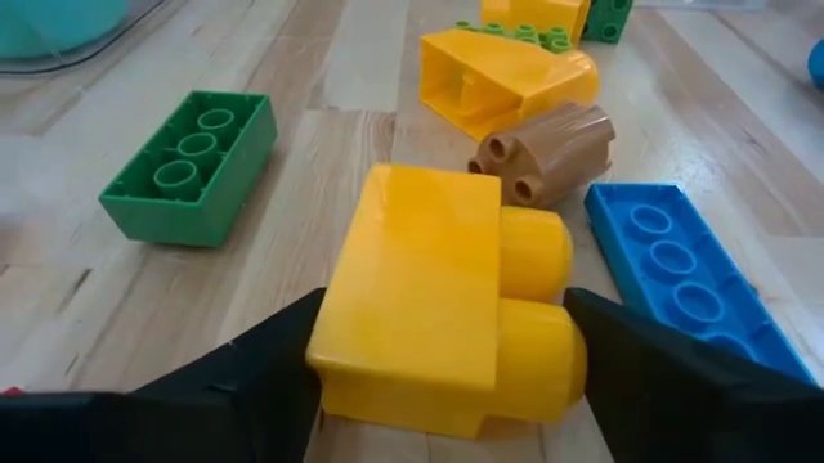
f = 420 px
[request] nearer the camera? the yellow block or the green brick
[reply] yellow block
[request] Width of the yellow block please. I need it in inches. Digits only.
[reply] 2.2
